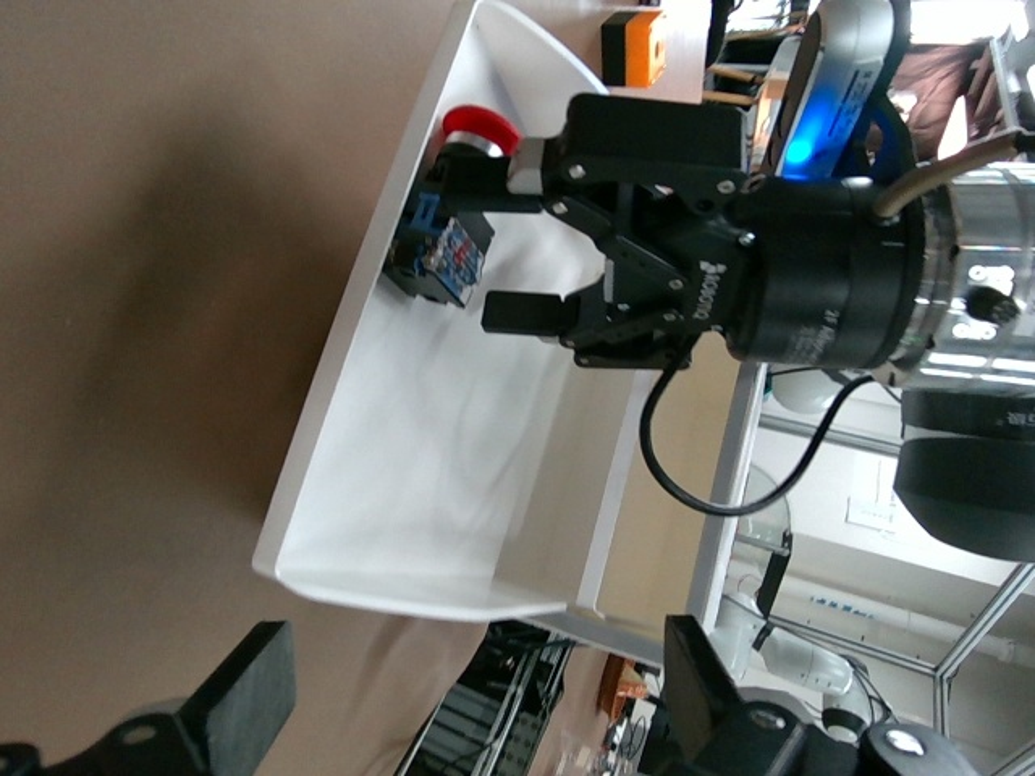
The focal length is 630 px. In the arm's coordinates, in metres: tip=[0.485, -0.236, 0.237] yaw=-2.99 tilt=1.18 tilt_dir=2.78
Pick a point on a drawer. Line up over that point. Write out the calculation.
Drawer: pixel (403, 487)
Spot straight below the gripper: left of the image
Error right in the image ≈ 0.099 m
Error up in the image ≈ -0.062 m
Image right, in the arm's axes = (cos(yaw), sin(yaw)) = (cos(-2.99), sin(-2.99)) = (-0.989, -0.151)
Image up, in the arm's axes = (-sin(yaw), cos(yaw)) = (0.151, -0.989)
Move = error right × image right + error up × image up = 0.099 × (-0.989, -0.151) + (-0.062) × (0.151, -0.989) = (-0.107, 0.046) m
Target = tip + move = (0.485, -0.236) + (-0.107, 0.046) = (0.378, -0.190) m
Distance to move = √((-0.107)² + 0.046²) = 0.116 m
Lined up already (within 0.02 m)? 0.116 ≥ 0.02, so no
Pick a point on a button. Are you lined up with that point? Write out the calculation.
Button: pixel (476, 130)
Spot straight below the gripper: left of the image
Error right in the image ≈ 0.152 m
Error up in the image ≈ 0.097 m
Image right, in the arm's axes = (cos(yaw), sin(yaw)) = (cos(-2.99), sin(-2.99)) = (-0.989, -0.151)
Image up, in the arm's axes = (-sin(yaw), cos(yaw)) = (0.151, -0.989)
Move = error right × image right + error up × image up = 0.152 × (-0.989, -0.151) + 0.097 × (0.151, -0.989) = (-0.136, -0.119) m
Target = tip + move = (0.485, -0.236) + (-0.136, -0.119) = (0.349, -0.355) m
Distance to move = √((-0.136)² + (-0.119)²) = 0.181 m
Lined up (within 0.02 m)? 0.181 ≥ 0.02, so no
